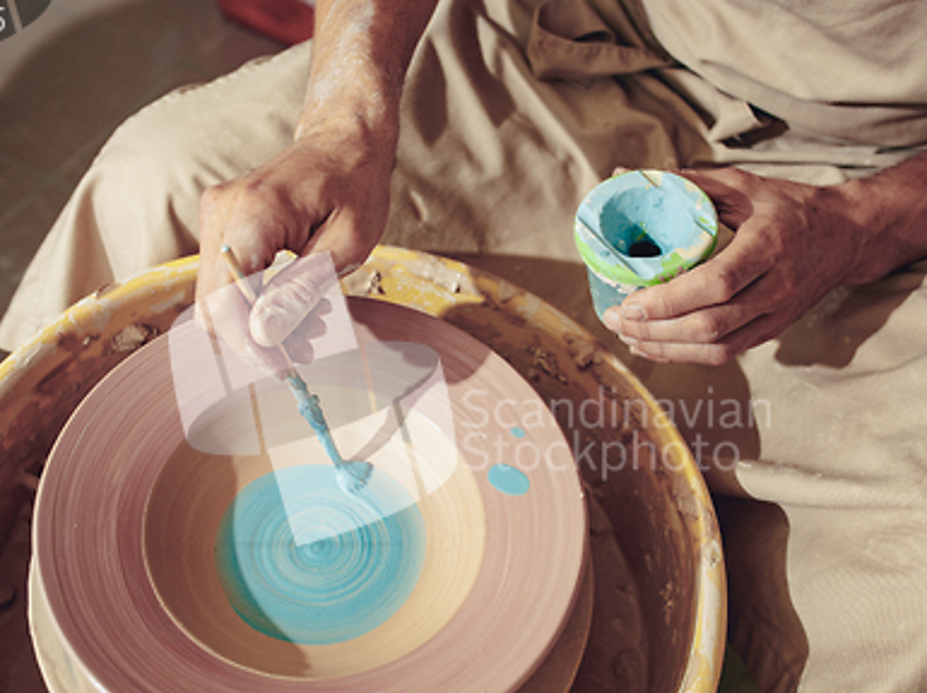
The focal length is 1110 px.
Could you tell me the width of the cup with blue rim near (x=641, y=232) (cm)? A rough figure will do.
7 centimetres
